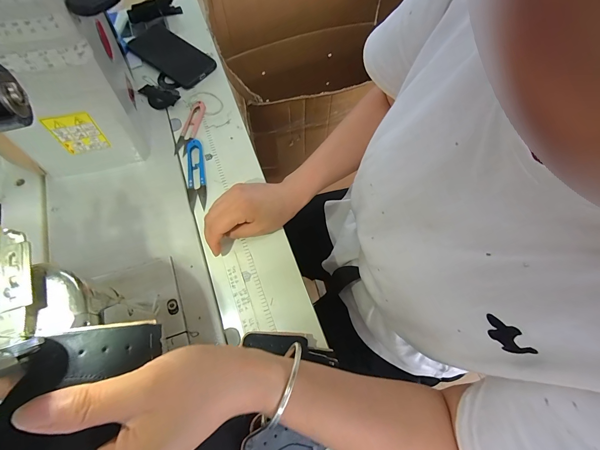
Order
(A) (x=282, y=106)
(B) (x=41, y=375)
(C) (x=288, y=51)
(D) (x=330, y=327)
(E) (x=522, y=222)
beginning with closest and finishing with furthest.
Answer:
(B) (x=41, y=375) < (E) (x=522, y=222) < (D) (x=330, y=327) < (A) (x=282, y=106) < (C) (x=288, y=51)

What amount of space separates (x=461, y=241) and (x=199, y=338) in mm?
295

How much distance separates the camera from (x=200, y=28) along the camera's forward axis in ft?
1.79

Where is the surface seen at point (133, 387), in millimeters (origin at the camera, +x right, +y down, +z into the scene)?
(-94, 92, 161)

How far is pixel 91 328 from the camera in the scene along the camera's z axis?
6.95 inches

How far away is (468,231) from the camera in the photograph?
21.6 cm

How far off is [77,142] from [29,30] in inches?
5.39

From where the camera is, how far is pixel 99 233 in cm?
38.2

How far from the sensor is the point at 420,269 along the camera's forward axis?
0.822 feet

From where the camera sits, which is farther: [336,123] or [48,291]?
[336,123]

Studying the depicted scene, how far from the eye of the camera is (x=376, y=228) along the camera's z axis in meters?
0.31

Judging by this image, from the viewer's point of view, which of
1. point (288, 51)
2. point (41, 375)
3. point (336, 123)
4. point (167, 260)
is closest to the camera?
point (41, 375)

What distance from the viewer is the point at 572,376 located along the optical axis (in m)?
0.15

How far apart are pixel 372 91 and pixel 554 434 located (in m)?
0.40

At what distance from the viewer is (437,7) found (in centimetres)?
23.7

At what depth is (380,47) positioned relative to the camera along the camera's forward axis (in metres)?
0.32

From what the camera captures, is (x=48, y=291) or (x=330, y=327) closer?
(x=48, y=291)

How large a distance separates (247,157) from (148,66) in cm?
26.2

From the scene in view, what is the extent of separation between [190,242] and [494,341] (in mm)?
345

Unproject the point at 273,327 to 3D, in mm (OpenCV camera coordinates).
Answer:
(-33, 125, 346)

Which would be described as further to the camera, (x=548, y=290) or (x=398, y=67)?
(x=398, y=67)

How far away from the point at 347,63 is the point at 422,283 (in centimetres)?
126.3

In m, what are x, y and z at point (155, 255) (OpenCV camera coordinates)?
(-0.188, 0.040, 0.370)
